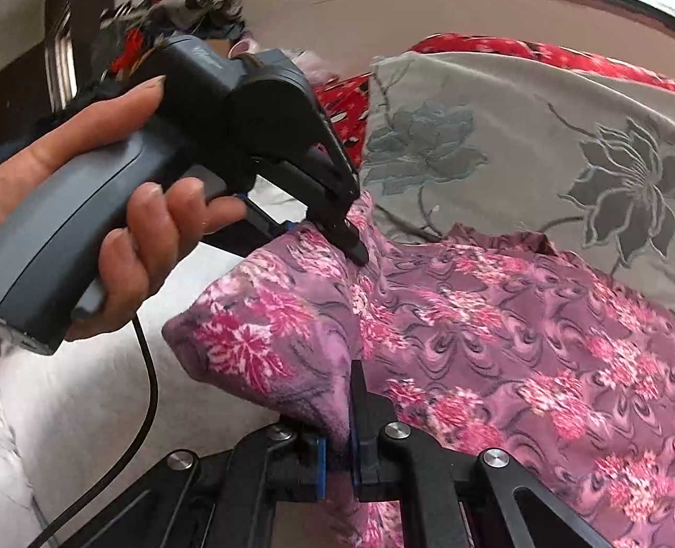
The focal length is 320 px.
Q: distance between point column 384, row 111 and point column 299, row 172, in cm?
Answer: It comes to 25.7 cm.
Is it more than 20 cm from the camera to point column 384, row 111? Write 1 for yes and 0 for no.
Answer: 1
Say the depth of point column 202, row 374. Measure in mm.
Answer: It's roughly 80 mm from the lens.
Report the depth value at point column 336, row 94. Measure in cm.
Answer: Point column 336, row 94 sits about 50.6 cm away.
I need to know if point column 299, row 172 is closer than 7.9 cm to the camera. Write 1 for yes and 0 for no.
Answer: 0
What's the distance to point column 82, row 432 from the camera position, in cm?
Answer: Roughly 16.4 cm from the viewpoint.
